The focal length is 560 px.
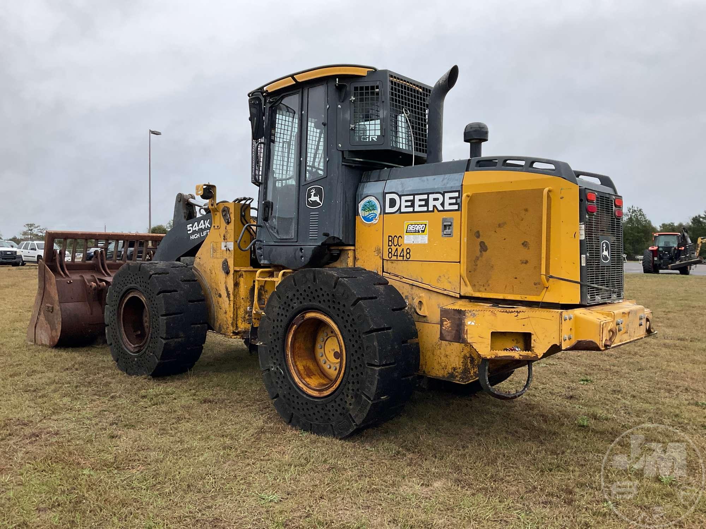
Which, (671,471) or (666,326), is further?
(666,326)

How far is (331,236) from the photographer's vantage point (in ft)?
16.9

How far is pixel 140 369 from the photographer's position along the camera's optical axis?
20.6ft

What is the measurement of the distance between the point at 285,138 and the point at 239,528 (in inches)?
148

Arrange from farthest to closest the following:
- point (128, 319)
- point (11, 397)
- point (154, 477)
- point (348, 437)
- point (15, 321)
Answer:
1. point (15, 321)
2. point (128, 319)
3. point (11, 397)
4. point (348, 437)
5. point (154, 477)

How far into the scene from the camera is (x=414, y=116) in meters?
5.47

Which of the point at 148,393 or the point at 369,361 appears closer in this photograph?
the point at 369,361

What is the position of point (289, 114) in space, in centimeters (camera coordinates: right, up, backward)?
(-64, 152, -567)

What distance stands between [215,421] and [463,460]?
214 centimetres

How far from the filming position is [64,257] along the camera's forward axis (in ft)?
26.3

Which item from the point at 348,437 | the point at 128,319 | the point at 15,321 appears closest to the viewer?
the point at 348,437

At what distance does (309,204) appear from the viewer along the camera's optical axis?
5363mm

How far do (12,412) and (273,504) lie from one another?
2.98 meters

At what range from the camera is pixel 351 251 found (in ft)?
17.2

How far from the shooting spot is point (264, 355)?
5.05m

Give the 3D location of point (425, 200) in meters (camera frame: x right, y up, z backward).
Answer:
(0.61, 0.54, -4.71)

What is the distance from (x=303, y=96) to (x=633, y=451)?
4.27 m

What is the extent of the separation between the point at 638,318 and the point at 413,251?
6.10ft

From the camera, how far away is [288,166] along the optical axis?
5.64 m

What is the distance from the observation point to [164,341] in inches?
236

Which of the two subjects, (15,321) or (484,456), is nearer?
(484,456)

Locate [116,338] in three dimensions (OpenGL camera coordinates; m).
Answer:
(-2.79, -0.88, -6.62)

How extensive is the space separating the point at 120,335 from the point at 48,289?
74.9 inches
